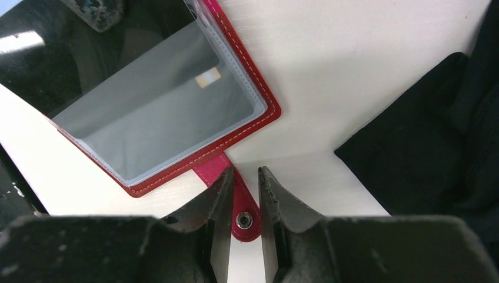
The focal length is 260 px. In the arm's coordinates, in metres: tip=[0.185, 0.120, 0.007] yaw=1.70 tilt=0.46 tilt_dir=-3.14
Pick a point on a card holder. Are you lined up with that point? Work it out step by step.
Card holder: at (158, 95)
Where the gripper would land: (245, 169)
Gap right in the picture ≈ -0.041 m
Gap up in the picture ≈ 0.048 m
Picture right, in the arm's axes = (cos(yaw), sin(yaw)) = (cos(1.70), sin(1.70)) = (-0.129, 0.992)
Picture up, in the arm's axes = (-sin(yaw), cos(yaw)) = (-0.992, -0.129)
Move = gap right × picture right + gap up × picture up = -0.041 × (-0.129, 0.992) + 0.048 × (-0.992, -0.129) = (-0.042, -0.047) m
Target = tip + move = (0.185, 0.120) + (-0.042, -0.047) = (0.143, 0.073) m
Length of the move = √((-0.042)² + (-0.047)²) = 0.063 m
Lined up (within 0.02 m)? 0.063 ≥ 0.02, so no
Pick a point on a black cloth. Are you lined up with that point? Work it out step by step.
Black cloth: at (420, 156)
Where the gripper would land: (245, 169)
Gap right in the picture ≈ 0.099 m
Gap up in the picture ≈ 0.010 m
Picture right, in the arm's axes = (cos(yaw), sin(yaw)) = (cos(1.70), sin(1.70)) = (-0.129, 0.992)
Picture up, in the arm's axes = (-sin(yaw), cos(yaw)) = (-0.992, -0.129)
Move = gap right × picture right + gap up × picture up = 0.099 × (-0.129, 0.992) + 0.010 × (-0.992, -0.129) = (-0.023, 0.097) m
Target = tip + move = (0.185, 0.120) + (-0.023, 0.097) = (0.162, 0.217) m
Length of the move = √((-0.023)² + 0.097²) = 0.100 m
Lined up (within 0.02 m)? 0.100 ≥ 0.02, so no
